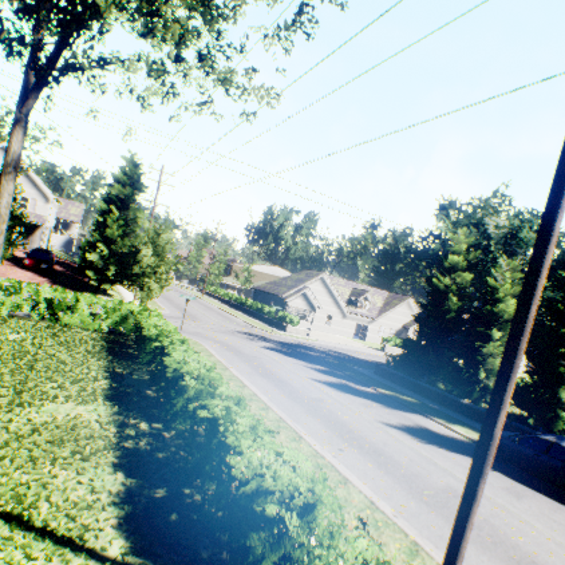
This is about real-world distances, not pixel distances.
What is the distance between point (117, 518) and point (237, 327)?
31926 millimetres

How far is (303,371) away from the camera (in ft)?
80.4

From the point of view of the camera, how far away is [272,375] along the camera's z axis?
2140 centimetres

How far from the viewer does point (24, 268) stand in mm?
38307

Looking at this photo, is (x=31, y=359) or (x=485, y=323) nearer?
(x=31, y=359)

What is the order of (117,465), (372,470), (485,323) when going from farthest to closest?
(485,323)
(372,470)
(117,465)

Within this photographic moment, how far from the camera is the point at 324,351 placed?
3639 cm

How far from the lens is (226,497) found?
666cm

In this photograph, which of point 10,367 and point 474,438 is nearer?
point 10,367

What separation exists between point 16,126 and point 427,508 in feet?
64.4

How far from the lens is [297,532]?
4809mm

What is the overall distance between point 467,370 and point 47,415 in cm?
2116

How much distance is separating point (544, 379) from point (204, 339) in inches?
768

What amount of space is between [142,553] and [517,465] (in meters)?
13.5

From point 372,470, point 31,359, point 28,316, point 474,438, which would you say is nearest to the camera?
point 372,470

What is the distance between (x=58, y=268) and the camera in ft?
139

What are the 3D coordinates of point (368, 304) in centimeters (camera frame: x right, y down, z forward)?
(1247, 350, 6042)

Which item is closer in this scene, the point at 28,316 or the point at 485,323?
the point at 28,316

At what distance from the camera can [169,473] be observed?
8.90m

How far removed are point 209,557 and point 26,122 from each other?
1801 centimetres

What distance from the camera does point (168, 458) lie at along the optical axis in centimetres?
943

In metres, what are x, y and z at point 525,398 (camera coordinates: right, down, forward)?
(11.55, 5.55, 19.09)

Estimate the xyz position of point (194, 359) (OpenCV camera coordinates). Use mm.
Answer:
(-2466, 2275, 12230)
